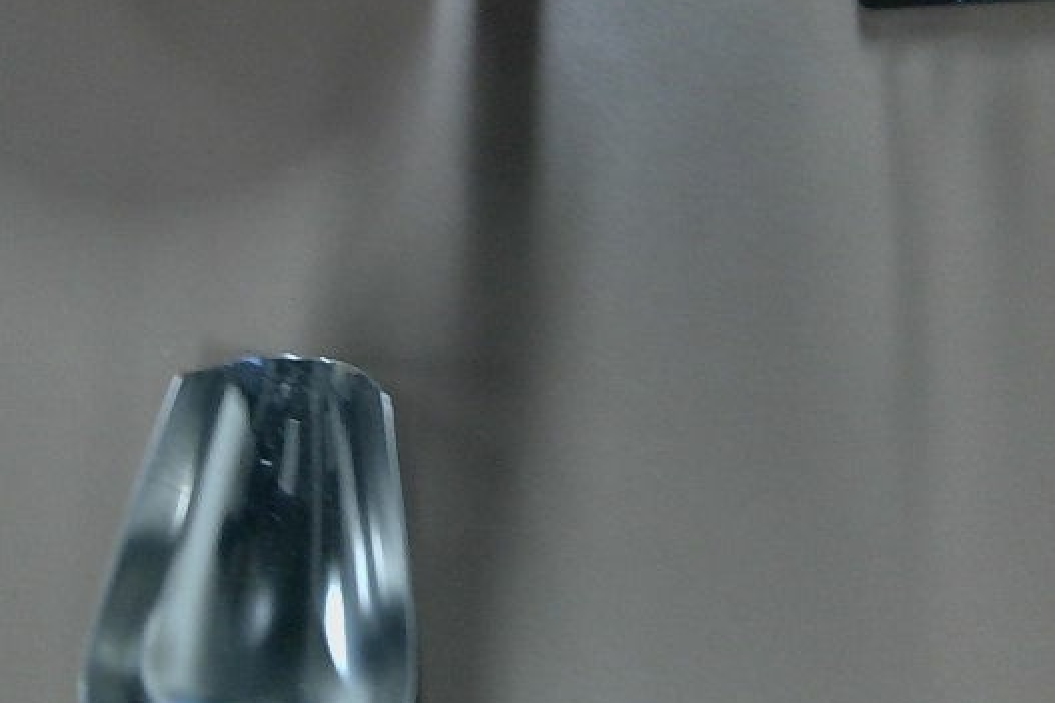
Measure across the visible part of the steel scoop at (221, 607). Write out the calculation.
Real size ≈ 10.1 cm
Endpoints: (101, 607), (413, 607)
Apparent size = 413 − 101 = 312 px
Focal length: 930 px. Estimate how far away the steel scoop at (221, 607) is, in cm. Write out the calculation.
Distance from the camera = focal length × real size ÷ apparent size = 930 × 10.1 ÷ 312 = 30.1 cm
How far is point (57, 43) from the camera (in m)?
0.342
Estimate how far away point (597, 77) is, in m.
0.325
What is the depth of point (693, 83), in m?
0.322
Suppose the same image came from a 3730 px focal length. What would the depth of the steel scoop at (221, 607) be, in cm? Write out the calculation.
Distance from the camera = focal length × real size ÷ apparent size = 3730 × 10.1 ÷ 312 = 120.7 cm
